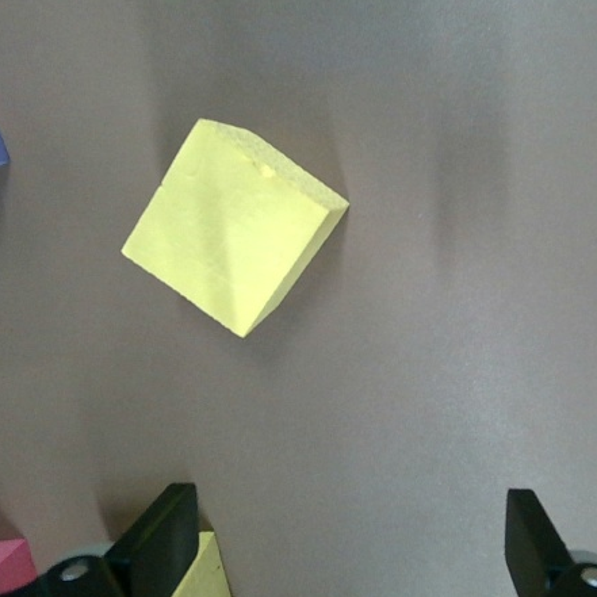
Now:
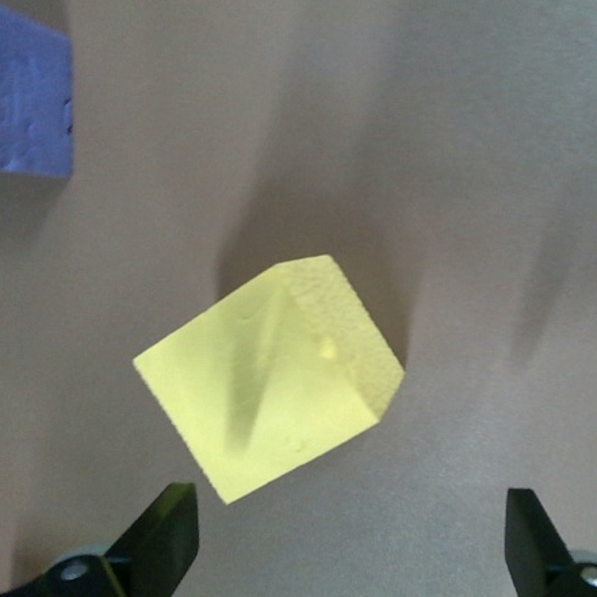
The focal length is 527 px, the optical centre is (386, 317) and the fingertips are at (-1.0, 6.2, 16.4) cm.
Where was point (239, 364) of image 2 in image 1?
[204, 215]
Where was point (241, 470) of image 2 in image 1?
[239, 301]
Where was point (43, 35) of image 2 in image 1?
out of view
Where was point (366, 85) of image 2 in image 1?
out of view
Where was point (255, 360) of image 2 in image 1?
[215, 206]
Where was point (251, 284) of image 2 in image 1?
[187, 143]
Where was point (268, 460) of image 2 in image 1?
[257, 283]
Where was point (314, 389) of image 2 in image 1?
[270, 206]
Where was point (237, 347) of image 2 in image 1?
[197, 201]
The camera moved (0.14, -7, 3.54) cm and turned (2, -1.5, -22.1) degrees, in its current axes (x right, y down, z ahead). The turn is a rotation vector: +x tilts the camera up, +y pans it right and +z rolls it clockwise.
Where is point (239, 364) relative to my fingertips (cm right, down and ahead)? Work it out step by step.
Same point in image 1: (204, 215)
Lens distortion: small
Corrected for the turn = (204, 215) rotated by (-2, 1.5, 22.1) degrees = (268, 177)
Shift in y = 177 - 364 = -187 px
Pixels from centre = 177 - 317 = -140 px
Depth = (focal length * move down - pixels from centre * move ahead) / shift = (527 * (-7) - (-140) * 3.54) / (-187) = (-3689 - (-495.6)) / (-187) = -3193.4 / (-187) = 17.1 cm
Right of the camera = (x - centre x) * depth / focal length = (239 - 386) * 17.1 / 527 = -4.8 cm
Down from the camera = (y - centre y) * depth / focal length = (364 - 317) * 17.1 / 527 = 1.5 cm
From the fingertips = (right, down, depth) - fingertips = (-4.8, 1.5, 17.1) - (-1.0, 6.2, 16.4) = (-3.8, -4.7, 0.7) cm
Is that point where the fingertips would close? no
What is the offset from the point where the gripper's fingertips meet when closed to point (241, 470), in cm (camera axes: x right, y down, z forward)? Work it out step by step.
Same point in image 1: (239, 301)
Lens distortion: small
Corrected for the turn = (239, 301) rotated by (-2, 1.5, 22.1) degrees = (267, 268)
Shift in y = 268 - 470 = -202 px
Pixels from centre = 268 - 317 = -49 px
Depth = (focal length * move down - pixels from centre * move ahead) / shift = (527 * (-7) - (-49) * 3.54) / (-202) = (-3689 - (-173.46)) / (-202) = -3515.54 / (-202) = 17.4 cm
Right of the camera = (x - centre x) * depth / focal length = (241 - 386) * 17.4 / 527 = -4.8 cm
Down from the camera = (y - centre y) * depth / focal length = (470 - 317) * 17.4 / 527 = 5.1 cm
From the fingertips = (right, down, depth) - fingertips = (-4.8, 5.1, 17.4) - (-1.0, 6.2, 16.4) = (-3.8, -1.1, 1.0) cm
Is that point where the fingertips would close? maybe
